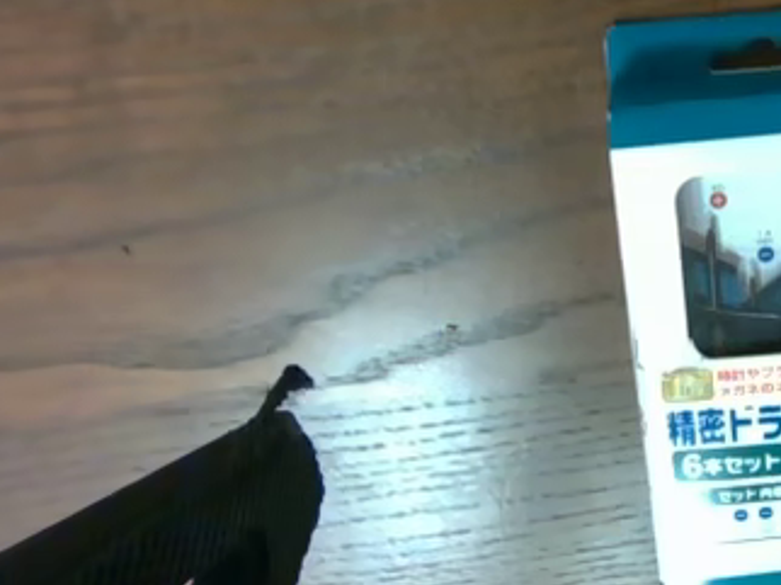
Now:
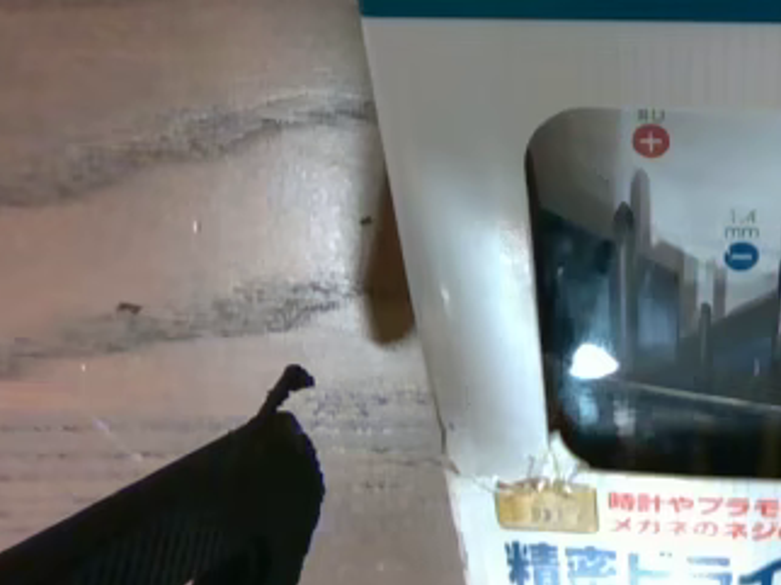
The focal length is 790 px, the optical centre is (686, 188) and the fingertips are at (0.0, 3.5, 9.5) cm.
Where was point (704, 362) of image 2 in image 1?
[754, 307]
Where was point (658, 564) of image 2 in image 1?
[745, 415]
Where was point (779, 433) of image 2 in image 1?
out of view
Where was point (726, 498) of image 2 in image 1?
[775, 366]
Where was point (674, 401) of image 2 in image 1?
[743, 322]
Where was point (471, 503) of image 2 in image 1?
[649, 389]
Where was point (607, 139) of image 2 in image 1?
[698, 202]
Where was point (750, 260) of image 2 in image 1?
[770, 256]
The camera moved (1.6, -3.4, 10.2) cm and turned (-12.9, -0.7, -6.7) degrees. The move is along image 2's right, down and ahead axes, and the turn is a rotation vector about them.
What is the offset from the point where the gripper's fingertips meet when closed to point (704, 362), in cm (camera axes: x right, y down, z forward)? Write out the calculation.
Match in image 1: (754, 307)
Lens distortion: small
With the camera's turn undone = (754, 307) rotated by (12.9, 0.7, 6.7) degrees = (759, 136)
Parallax in y = 136 − 362 = -226 px
Pixels from centre = 136 − 188 = -52 px
Depth = (focal length × move down − pixels from centre × move ahead) ÷ parallax = (790 × (-3.4) − (-52) × 10.2) ÷ (-226) = (-2686 − (-530.4)) ÷ (-226) = -2155.6 ÷ (-226) = 9.5 cm
Right of the camera = (x − centre x) × depth ÷ focal length = (704 − 686) × 9.5 ÷ 790 = 0.2 cm
Down from the camera = (y − centre y) × depth ÷ focal length = (362 − 188) × 9.5 ÷ 790 = 2.1 cm
From the fingertips = (right, down, depth) − fingertips = (0.2, 2.1, 9.5) − (0.0, 3.5, 9.5) = (0.2, -1.4, 0.0) cm
Between the fingers? maybe
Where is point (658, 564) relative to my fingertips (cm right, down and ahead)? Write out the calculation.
Match in image 1: (745, 415)
Lens distortion: small
With the camera's turn undone = (745, 415) rotated by (12.9, 0.7, 6.7) degrees = (737, 237)
Parallax in y = 237 − 564 = -327 px
Pixels from centre = 237 − 188 = 49 px
Depth = (focal length × move down − pixels from centre × move ahead) ÷ parallax = (790 × (-3.4) − 49 × 10.2) ÷ (-327) = (-2686 − 499.8) ÷ (-327) = -3185.8 ÷ (-327) = 9.7 cm
Right of the camera = (x − centre x) × depth ÷ focal length = (658 − 686) × 9.7 ÷ 790 = -0.3 cm
Down from the camera = (y − centre y) × depth ÷ focal length = (564 − 188) × 9.7 ÷ 790 = 4.6 cm
From the fingertips = (right, down, depth) − fingertips = (-0.3, 4.6, 9.7) − (0.0, 3.5, 9.5) = (-0.3, 1.1, 0.2) cm
Between the fingers? maybe
